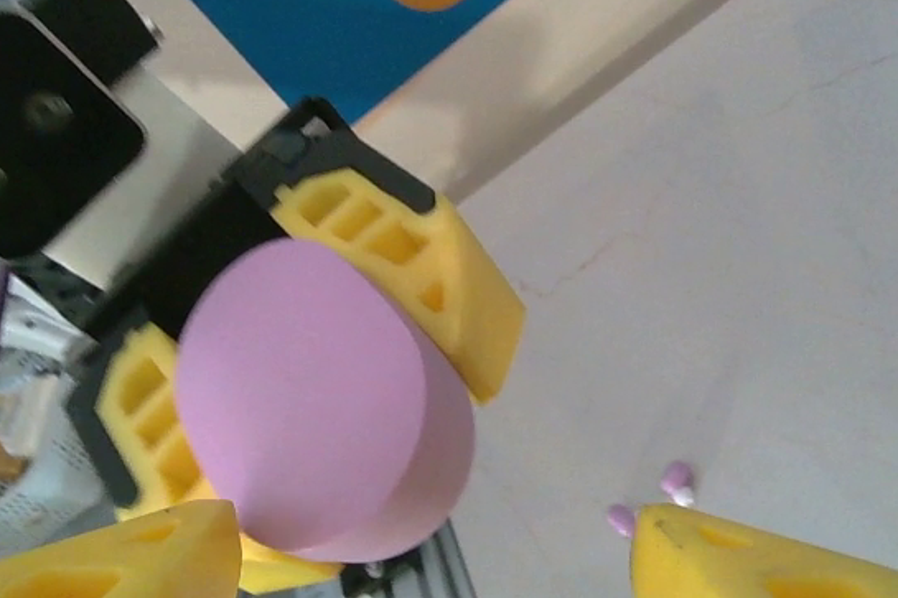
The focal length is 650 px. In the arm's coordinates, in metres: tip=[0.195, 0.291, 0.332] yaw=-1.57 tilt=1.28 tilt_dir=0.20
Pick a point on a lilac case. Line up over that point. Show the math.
Lilac case: at (317, 402)
Where the gripper would land: (436, 533)
Gap right in the picture: about -0.010 m
Gap up in the picture: about 0.016 m
Picture right, in the arm's axes = (cos(yaw), sin(yaw)) = (cos(-1.57), sin(-1.57)) = (0.001, -1.000)
Picture up, in the arm's axes = (-sin(yaw), cos(yaw)) = (1.000, 0.001)
Move = gap right * picture right + gap up * picture up = -0.010 * (0.001, -1.000) + 0.016 * (1.000, 0.001) = (0.016, 0.010) m
New position = tip + move = (0.195, 0.291) + (0.016, 0.010) = (0.211, 0.301) m
Distance to move = sqrt(0.016^2 + 0.010^2) = 0.019 m
Lined up to begin with (within 0.02 m)? 0.019 < 0.02, so yes
